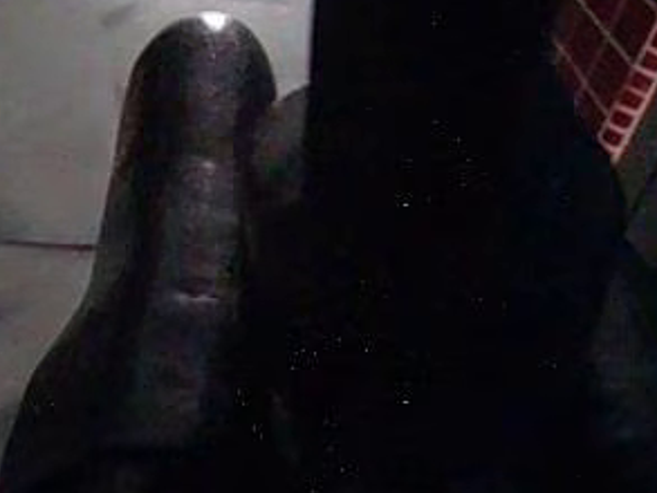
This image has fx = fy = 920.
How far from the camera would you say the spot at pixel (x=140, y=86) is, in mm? 93 millimeters.
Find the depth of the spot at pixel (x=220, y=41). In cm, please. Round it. 9 centimeters.
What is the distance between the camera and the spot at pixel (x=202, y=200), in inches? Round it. 3 inches.
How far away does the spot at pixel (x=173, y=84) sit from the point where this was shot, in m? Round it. 0.09 meters.
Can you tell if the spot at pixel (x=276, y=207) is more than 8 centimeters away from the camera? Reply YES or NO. NO.
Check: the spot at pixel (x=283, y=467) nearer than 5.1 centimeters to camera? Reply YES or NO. NO.
